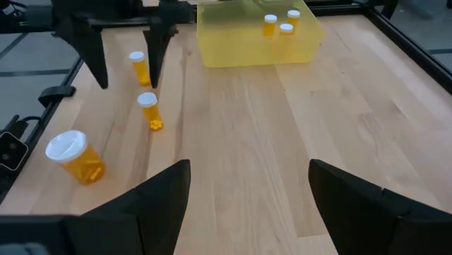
From the hand's current position, the round white cap near (137, 55) is to the left.
Aligning the TCP with the bottle near (69, 151) requires a shift to the left.
Ignoring sideways offset, the round white cap near (137, 55) is ahead of the fingertips along the approach axis by 0.331 m.
